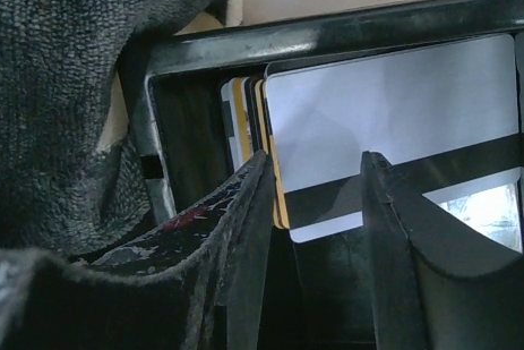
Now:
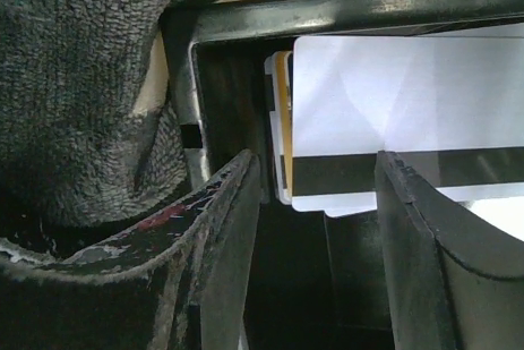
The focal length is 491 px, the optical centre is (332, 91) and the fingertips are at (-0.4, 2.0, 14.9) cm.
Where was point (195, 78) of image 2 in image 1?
[152, 110]
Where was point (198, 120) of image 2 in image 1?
[158, 151]
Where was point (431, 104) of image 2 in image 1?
[385, 118]
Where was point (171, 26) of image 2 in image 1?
[126, 62]
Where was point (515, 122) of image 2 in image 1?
[468, 135]
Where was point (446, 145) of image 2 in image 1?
[407, 158]
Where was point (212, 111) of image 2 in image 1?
[171, 141]
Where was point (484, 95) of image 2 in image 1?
[439, 110]
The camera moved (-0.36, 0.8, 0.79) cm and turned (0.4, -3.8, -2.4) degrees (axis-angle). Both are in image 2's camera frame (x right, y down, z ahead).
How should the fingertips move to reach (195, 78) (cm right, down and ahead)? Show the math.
In image 1: (152, 110)
Lens distortion: small
Without the rotation = (152, 110) rotated by (-0.4, 3.8, 2.4) degrees = (187, 106)
Shift in y = 106 − 78 = 28 px
Pixels from centre = 106 − 91 = 15 px
Depth = (focal length × move down − pixels from centre × move ahead) ÷ shift = (491 × 0.8 − 15 × 0.79) ÷ 28 = (392.8 − 11.85) ÷ 28 = 380.95 ÷ 28 = 13.6 cm
Right of the camera = (x − centre x) × depth ÷ focal length = (195 − 332) × 13.6 ÷ 491 = -3.8 cm
Down from the camera = (y − centre y) × depth ÷ focal length = (78 − 91) × 13.6 ÷ 491 = -0.4 cm
Offset = (right, down, depth) − fingertips = (-3.8, -0.4, 13.6) − (-0.4, 2.0, 14.9) = (-3.4, -2.4, -1.3) cm
Between the fingers? no
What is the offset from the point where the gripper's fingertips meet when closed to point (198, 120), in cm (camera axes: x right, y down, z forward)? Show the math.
In image 1: (158, 151)
Lens distortion: small
Without the rotation = (158, 151) rotated by (-0.4, 3.8, 2.4) degrees = (191, 147)
Shift in y = 147 − 120 = 27 px
Pixels from centre = 147 − 91 = 56 px
Depth = (focal length × move down − pixels from centre × move ahead) ÷ shift = (491 × 0.8 − 56 × 0.79) ÷ 27 = (392.8 − 44.24) ÷ 27 = 348.56 ÷ 27 = 12.9 cm
Right of the camera = (x − centre x) × depth ÷ focal length = (198 − 332) × 12.9 ÷ 491 = -3.5 cm
Down from the camera = (y − centre y) × depth ÷ focal length = (120 − 91) × 12.9 ÷ 491 = 0.8 cm
Offset = (right, down, depth) − fingertips = (-3.5, 0.8, 12.9) − (-0.4, 2.0, 14.9) = (-3.1, -1.2, -2.0) cm
Between the fingers? no
